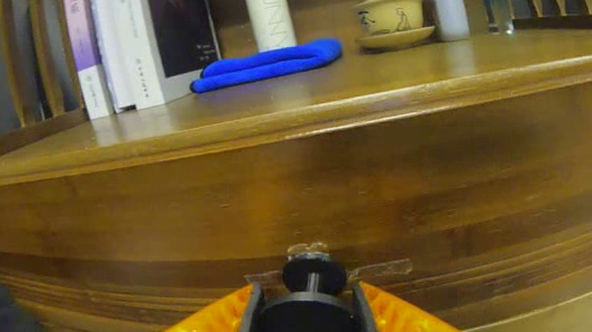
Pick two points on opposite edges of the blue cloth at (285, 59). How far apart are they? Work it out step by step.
Real size ≈ 19.3 cm
Edges: (197, 79), (341, 48)
Apparent size = sqrt((341 - 197)^2 + (79 - 48)^2) = 147 px
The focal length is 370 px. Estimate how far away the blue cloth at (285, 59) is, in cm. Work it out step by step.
Distance = focal length * real size / apparent size = 370 * 19.3 / 147 = 48.6 cm
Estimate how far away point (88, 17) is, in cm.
40.3
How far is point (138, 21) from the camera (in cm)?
39.8
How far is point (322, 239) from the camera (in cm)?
15.7
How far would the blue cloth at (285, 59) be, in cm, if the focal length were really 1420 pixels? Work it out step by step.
Distance = focal length * real size / apparent size = 1420 * 19.3 / 147 = 186.4 cm
